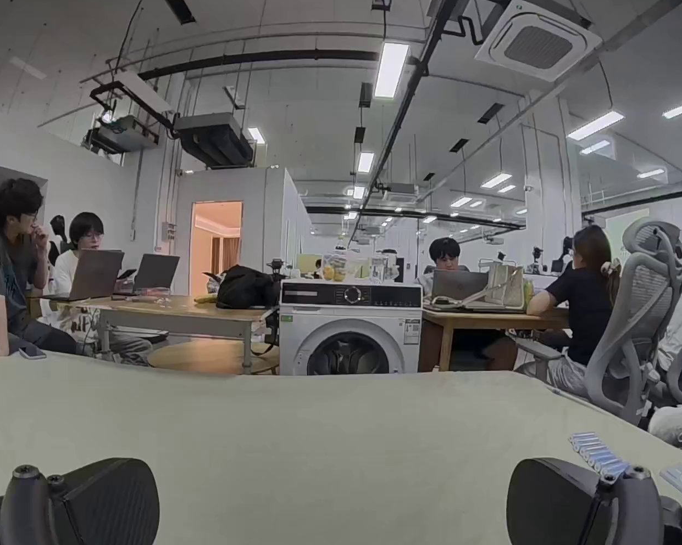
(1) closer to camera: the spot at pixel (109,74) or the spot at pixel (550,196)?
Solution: spot at pixel (109,74)
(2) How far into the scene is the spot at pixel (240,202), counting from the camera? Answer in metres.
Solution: 6.09
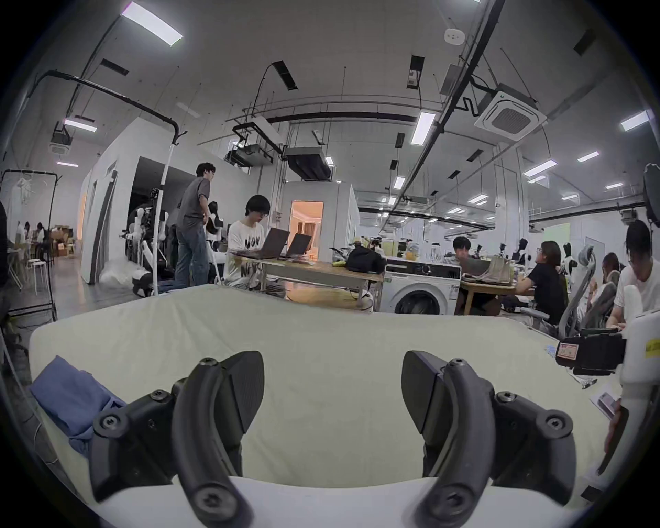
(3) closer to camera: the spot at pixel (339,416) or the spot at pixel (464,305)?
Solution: spot at pixel (339,416)
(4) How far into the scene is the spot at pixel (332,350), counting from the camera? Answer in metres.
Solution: 0.55
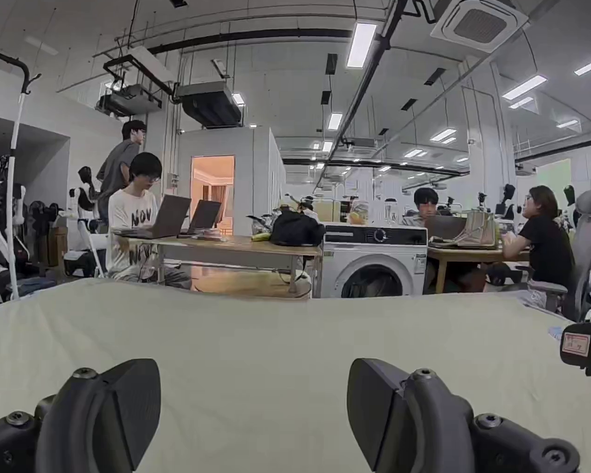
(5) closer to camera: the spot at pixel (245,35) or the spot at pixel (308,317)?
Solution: spot at pixel (308,317)
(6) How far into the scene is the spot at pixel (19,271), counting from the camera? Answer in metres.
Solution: 1.56
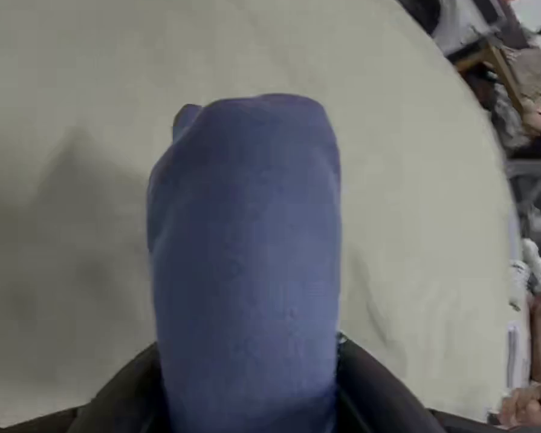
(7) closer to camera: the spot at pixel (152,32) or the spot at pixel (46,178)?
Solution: spot at pixel (46,178)
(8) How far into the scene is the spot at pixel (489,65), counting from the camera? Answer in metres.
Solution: 1.31
